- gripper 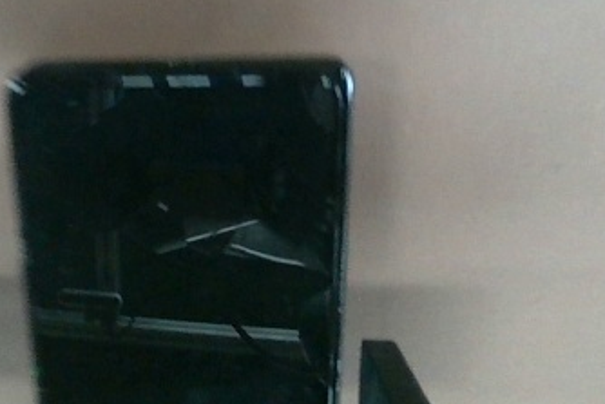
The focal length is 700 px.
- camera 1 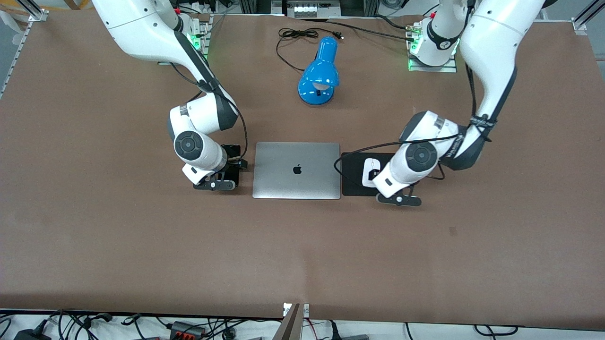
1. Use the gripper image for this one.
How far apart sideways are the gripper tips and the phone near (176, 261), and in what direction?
0.004 m right
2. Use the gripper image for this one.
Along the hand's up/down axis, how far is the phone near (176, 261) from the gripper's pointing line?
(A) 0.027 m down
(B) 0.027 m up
B
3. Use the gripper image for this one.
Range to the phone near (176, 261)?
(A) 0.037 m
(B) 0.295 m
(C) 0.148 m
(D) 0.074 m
C
